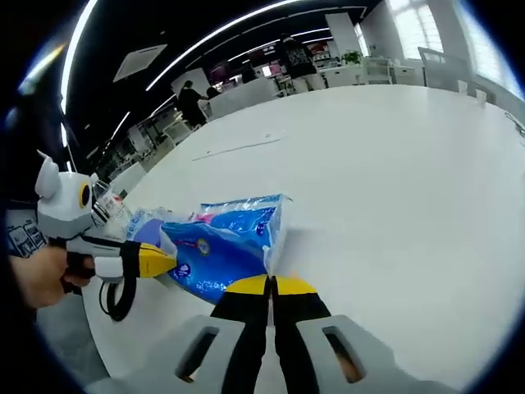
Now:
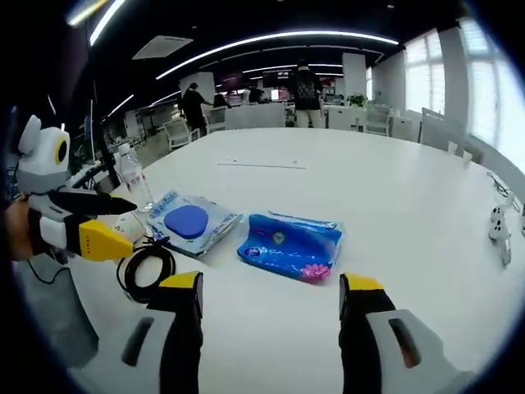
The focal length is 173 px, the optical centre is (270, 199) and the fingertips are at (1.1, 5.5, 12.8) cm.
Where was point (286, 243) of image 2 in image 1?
[213, 251]
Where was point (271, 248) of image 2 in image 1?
[200, 261]
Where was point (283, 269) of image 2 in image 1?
[205, 290]
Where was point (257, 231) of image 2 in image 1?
[183, 242]
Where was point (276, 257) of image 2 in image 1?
[207, 271]
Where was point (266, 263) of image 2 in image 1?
[196, 283]
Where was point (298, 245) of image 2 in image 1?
[225, 252]
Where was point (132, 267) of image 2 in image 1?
[111, 291]
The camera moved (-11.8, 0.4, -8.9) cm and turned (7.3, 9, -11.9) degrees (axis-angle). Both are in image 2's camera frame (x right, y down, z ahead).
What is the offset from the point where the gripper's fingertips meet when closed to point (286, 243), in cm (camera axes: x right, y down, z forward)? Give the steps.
Same point in image 1: (213, 251)
Lens distortion: small
With the camera's turn undone = (213, 251) rotated by (-7.3, -9, 11.9) degrees = (164, 263)
Disparity in x = 164 − 286 = -122 px
Pixels from centre = 164 − 270 = -106 px
Depth = (focal length × move right − pixels from centre × move ahead) ÷ disparity = (173 × (-11.8) − (-106) × (-8.9)) ÷ (-122) = (-2041.4 − 943.4) ÷ (-122) = -2984.8 ÷ (-122) = 24.5 cm
Right of the camera = (x − centre x) × depth ÷ focal length = (286 − 270) × 24.5 ÷ 173 = 2.3 cm
Down from the camera = (y − centre y) × depth ÷ focal length = (243 − 199) × 24.5 ÷ 173 = 6.2 cm
Offset = (right, down, depth) − fingertips = (2.3, 6.2, 24.5) − (1.1, 5.5, 12.8) = (1.2, 0.7, 11.7) cm
Would closing now pinch that exact spot? no
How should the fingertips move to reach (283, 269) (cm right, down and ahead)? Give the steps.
Same point in image 1: (205, 290)
Lens distortion: too large to triangulate
Depth by eye ≈ 20.4 cm
Right of the camera ≈ 1.6 cm
Down from the camera ≈ 8.8 cm
Offset = (right, down, depth) − fingertips = (1.6, 8.8, 20.4) − (1.1, 5.5, 12.8) = (0.5, 3.3, 7.6) cm
Would closing now pinch that exact spot? no
